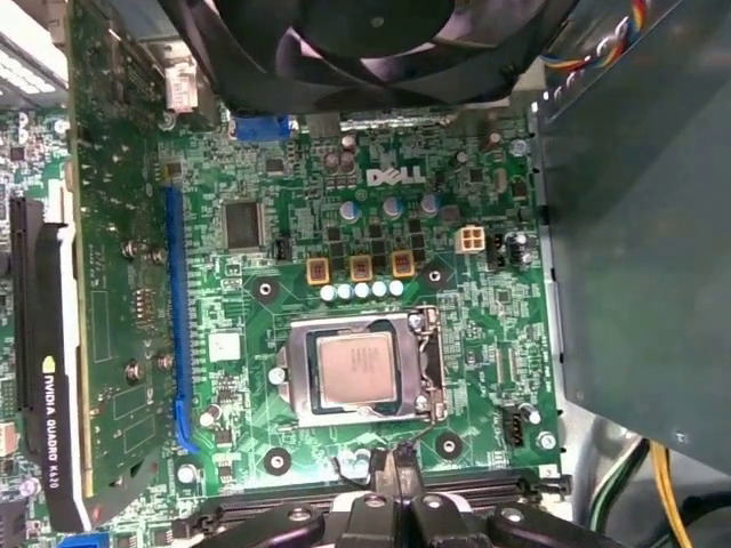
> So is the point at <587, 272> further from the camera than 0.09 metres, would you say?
yes
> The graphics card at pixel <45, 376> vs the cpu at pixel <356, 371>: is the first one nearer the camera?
yes
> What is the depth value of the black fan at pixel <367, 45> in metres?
about 0.116 metres
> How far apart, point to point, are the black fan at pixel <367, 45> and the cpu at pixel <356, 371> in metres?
about 0.126 metres
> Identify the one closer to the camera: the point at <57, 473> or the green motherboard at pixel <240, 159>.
the point at <57, 473>
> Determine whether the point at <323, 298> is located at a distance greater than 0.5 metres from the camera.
no
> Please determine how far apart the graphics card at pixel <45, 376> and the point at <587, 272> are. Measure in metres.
about 0.193 metres
